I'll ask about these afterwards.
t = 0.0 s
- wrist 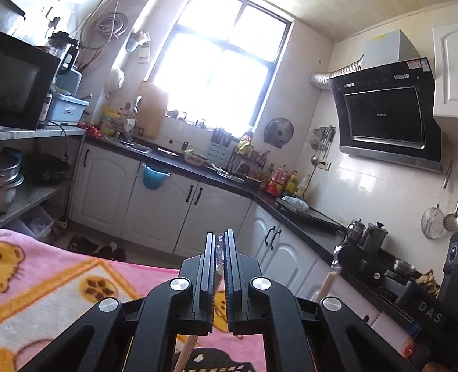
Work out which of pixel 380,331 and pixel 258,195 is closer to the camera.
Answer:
Pixel 380,331.
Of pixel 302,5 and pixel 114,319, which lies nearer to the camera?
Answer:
Pixel 114,319.
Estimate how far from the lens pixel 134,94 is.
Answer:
Roughly 1.73 m.
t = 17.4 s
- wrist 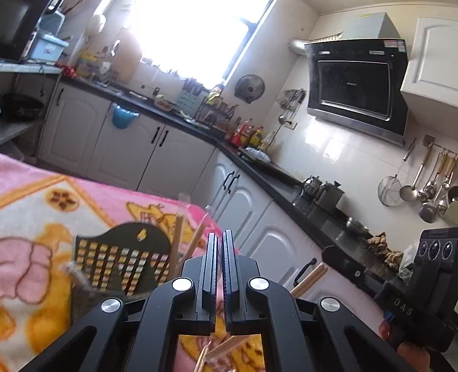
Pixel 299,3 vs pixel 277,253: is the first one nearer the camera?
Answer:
Nope.
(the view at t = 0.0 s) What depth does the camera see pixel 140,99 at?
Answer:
Roughly 1.54 m.
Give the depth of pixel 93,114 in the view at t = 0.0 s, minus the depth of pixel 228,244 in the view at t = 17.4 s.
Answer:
1.35 m.
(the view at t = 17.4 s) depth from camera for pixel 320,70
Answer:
Roughly 1.43 m.
